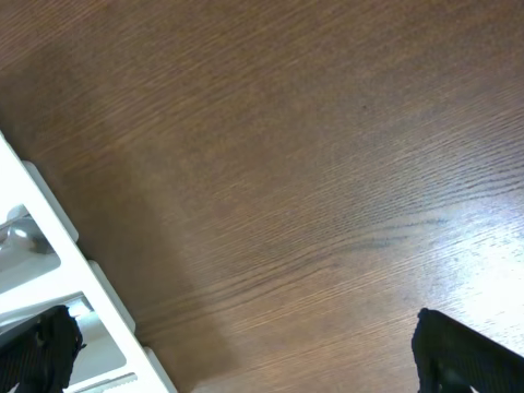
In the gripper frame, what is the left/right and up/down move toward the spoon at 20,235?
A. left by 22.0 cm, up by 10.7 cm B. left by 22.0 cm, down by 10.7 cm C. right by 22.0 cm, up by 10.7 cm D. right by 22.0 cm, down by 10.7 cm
B. left by 22.0 cm, down by 10.7 cm
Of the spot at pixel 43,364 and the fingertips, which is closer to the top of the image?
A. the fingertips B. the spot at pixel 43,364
A. the fingertips
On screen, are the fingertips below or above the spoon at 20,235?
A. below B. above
A. below
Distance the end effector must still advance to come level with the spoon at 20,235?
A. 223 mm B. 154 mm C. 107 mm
A. 223 mm
